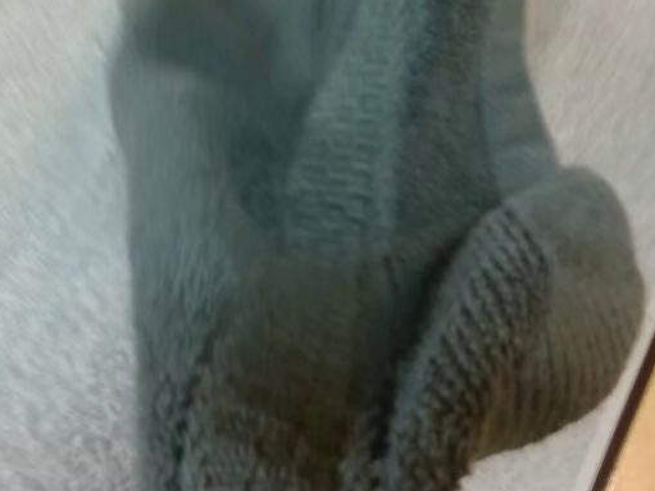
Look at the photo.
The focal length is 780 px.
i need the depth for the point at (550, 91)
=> approximately 33.9 centimetres
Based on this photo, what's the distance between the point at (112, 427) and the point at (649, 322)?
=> approximately 22.2 centimetres
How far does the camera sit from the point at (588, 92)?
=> approximately 33.9 centimetres
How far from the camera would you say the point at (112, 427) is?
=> approximately 31.2 centimetres
